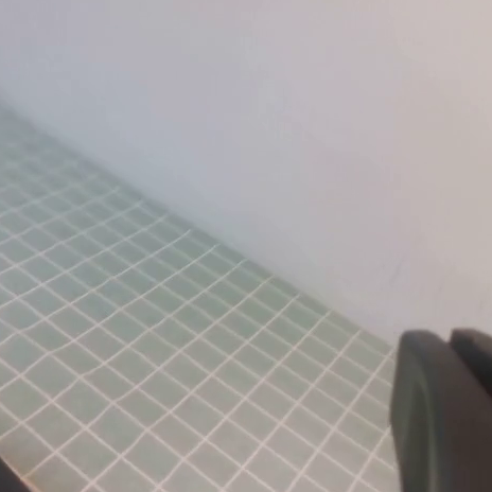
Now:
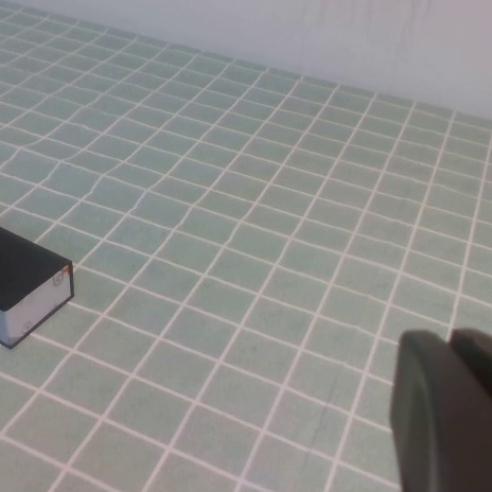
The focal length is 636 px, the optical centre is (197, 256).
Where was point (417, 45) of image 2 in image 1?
hidden
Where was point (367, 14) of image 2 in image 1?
[447, 309]
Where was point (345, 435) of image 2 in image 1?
out of view
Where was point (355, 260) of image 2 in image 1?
out of view
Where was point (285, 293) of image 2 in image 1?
out of view
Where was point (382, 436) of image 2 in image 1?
out of view
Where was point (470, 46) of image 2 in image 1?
out of view
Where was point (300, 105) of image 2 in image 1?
[363, 377]
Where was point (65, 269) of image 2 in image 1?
out of view
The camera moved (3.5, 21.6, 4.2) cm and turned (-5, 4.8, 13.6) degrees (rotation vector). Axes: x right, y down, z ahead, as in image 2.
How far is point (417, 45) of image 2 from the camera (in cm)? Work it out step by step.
Same point in image 1: hidden, so can't triangulate
Estimated depth ≈ 75.6 cm
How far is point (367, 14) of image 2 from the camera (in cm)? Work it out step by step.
Same point in image 1: (447, 309)
Lens distortion: small
Corrected for the turn = (447, 309) rotated by (5, -4.8, -13.6) degrees = (387, 201)
Parallax in y = 201 − 14 = 187 px
Pixels from centre = 201 − 256 = -55 px
Depth = (focal length × move down − pixels from centre × move ahead) / parallax = (636 × 21.6 − (-55) × 4.2) / 187 = (13737.6 − (-231)) / 187 = 13968.6 / 187 = 74.7 cm
